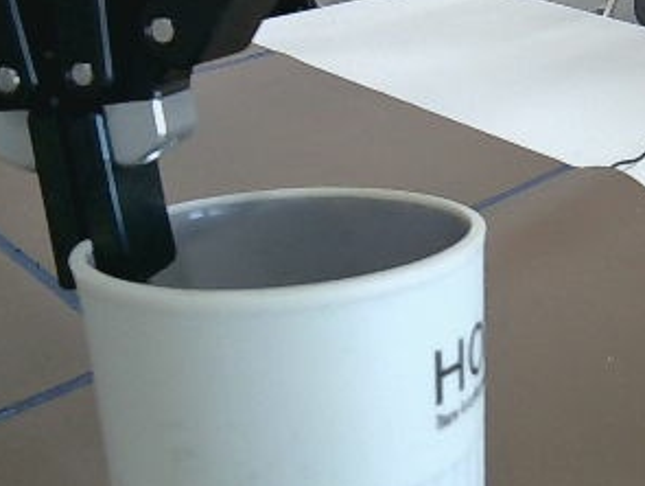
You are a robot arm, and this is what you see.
Comparing the spot at <497, 403> and the spot at <228, 430>, the more distant object is the spot at <497, 403>.
The distance between the lens and the spot at <451, 222> is 24 cm.
Out of the spot at <224, 362> and the spot at <57, 353>, the one further from the camera is the spot at <57, 353>.
Relative to the camera, the spot at <442, 108> sits at a depth of 122 cm.
The distance from the camera to the spot at <180, 342> is 20 cm.
In the real scene, the spot at <57, 353> and the spot at <442, 108> are separated by 72 cm, point to point.
